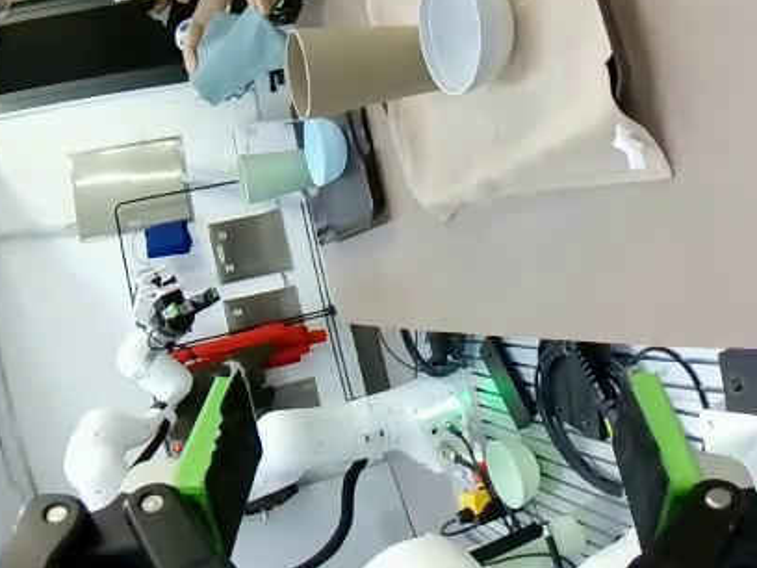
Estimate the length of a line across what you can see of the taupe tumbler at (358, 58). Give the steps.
Physical span ≈ 7.7 cm
Opposite edges: (355, 27), (364, 105)
Apparent span = √((364 − 355)² + (105 − 27)²) = 79 px
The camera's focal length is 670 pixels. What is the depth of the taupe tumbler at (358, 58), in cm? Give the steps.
Depth = focal length × physical span ÷ apparent span = 670 × 7.7 ÷ 79 = 65.3 cm
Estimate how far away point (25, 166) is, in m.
4.098
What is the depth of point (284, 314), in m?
4.608
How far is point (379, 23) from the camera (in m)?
0.791
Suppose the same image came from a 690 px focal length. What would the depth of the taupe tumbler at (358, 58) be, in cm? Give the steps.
Depth = focal length × physical span ÷ apparent span = 690 × 7.7 ÷ 79 = 67.3 cm
